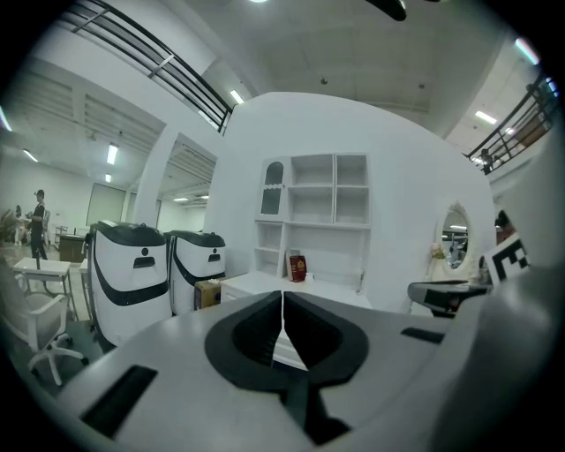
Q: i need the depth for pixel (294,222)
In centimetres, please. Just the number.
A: 113.0
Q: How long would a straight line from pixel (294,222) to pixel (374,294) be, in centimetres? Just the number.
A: 99.2
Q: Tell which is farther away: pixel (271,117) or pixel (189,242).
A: pixel (271,117)
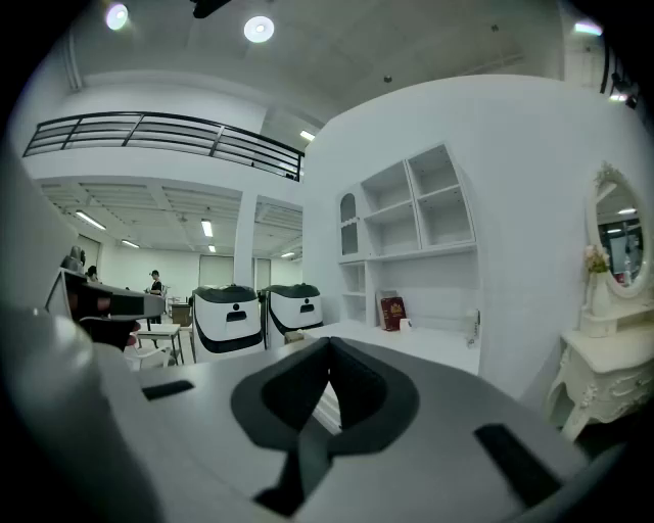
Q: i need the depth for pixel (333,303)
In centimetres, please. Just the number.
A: 180.0
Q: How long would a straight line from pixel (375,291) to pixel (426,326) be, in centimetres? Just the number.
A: 45.6
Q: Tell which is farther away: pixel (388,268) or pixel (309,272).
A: pixel (309,272)
